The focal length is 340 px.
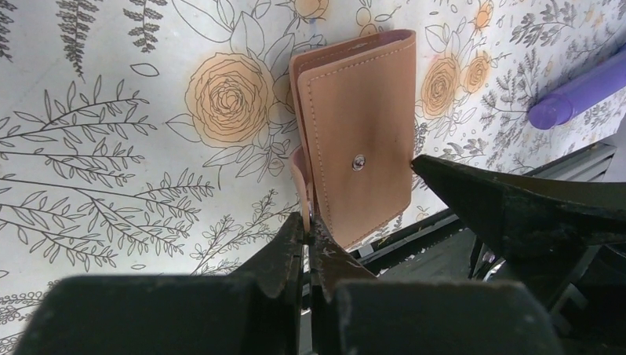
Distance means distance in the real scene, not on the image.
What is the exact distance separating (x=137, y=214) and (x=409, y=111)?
142mm

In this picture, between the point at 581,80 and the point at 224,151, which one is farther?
the point at 581,80

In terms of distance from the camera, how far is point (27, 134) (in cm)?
10.7

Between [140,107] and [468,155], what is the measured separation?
0.822 feet

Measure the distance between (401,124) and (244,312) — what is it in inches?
6.38

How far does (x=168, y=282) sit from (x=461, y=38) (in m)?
0.238

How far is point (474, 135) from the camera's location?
10.84 inches

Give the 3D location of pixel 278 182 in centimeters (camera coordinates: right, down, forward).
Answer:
(-1.8, 0.3, 17.5)

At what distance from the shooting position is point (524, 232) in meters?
0.171

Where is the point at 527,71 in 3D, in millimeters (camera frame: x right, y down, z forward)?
(183, -91, 288)

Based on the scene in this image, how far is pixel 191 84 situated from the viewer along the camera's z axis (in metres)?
0.131

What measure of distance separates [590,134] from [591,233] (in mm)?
418

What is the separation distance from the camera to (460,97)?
0.243 m

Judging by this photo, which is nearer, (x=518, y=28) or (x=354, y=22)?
(x=354, y=22)

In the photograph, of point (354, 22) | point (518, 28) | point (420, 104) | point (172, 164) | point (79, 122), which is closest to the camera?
point (79, 122)

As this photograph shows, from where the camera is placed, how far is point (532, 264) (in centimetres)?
17.5

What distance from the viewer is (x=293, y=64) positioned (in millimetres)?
142

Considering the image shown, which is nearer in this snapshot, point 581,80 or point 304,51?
point 304,51

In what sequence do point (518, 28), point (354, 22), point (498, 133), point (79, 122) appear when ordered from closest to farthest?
point (79, 122), point (354, 22), point (518, 28), point (498, 133)

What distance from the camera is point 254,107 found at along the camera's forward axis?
0.495 feet

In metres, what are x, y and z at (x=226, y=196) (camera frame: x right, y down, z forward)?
(-0.041, 0.009, 0.159)

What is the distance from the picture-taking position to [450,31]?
0.687 feet

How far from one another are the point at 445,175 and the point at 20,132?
0.187 m
